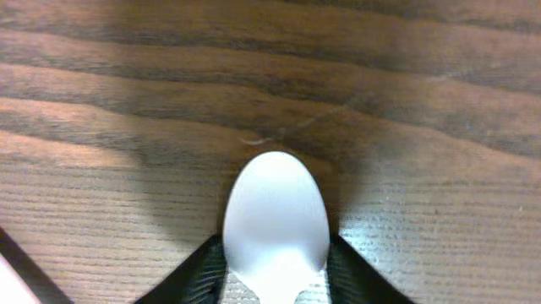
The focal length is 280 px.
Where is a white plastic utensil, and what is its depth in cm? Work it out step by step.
Position in the image: (275, 223)
Edges: (224, 228), (328, 228)
Size in pixels = 328 - 224 = 104 px
Actual size ≈ 3.3 cm
Depth = focal length · actual size / size in pixels = 280 · 3.3 / 104 = 8.9 cm
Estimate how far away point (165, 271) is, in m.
0.104
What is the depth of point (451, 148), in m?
0.083
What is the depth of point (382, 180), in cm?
8.8
